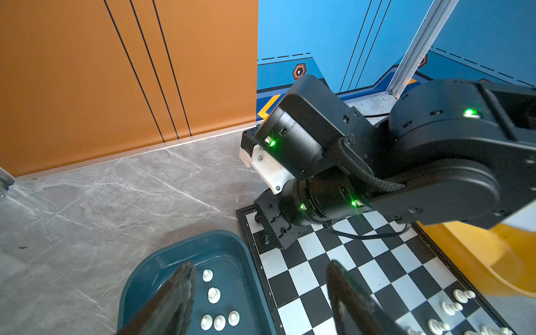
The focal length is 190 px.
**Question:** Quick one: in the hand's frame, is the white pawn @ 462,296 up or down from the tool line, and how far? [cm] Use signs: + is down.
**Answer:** 20.0

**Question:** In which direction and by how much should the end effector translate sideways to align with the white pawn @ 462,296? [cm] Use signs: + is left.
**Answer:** -29.9

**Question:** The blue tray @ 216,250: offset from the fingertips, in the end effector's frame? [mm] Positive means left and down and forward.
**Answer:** [71, 170, 157]

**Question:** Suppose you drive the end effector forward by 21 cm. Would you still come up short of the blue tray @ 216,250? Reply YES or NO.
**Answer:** NO

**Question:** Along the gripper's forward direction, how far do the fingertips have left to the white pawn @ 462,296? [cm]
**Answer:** 10.2

